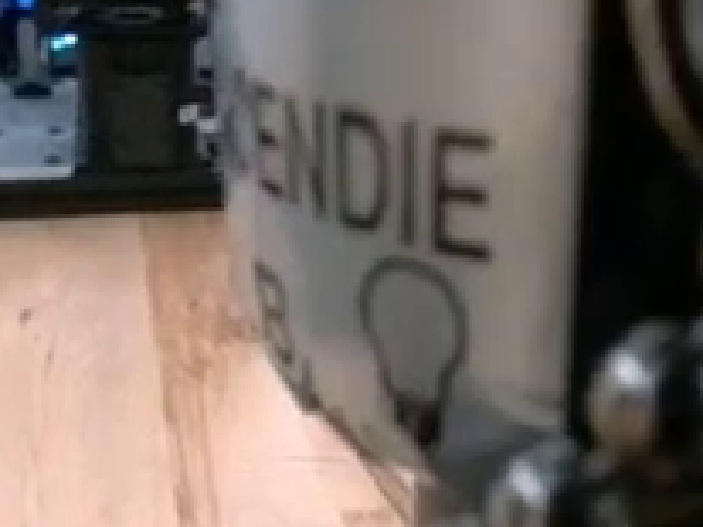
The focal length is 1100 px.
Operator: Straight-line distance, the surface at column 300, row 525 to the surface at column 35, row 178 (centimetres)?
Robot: My estimate is 25.4 cm.
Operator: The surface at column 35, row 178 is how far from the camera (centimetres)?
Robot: Close to 48.8 cm.
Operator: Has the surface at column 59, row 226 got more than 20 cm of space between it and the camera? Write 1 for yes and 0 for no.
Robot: 1
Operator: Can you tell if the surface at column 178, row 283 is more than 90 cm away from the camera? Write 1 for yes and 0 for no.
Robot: 0
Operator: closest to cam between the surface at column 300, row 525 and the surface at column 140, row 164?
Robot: Should be the surface at column 300, row 525.
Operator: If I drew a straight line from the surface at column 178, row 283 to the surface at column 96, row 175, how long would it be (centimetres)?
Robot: I'd say 9.1 cm.
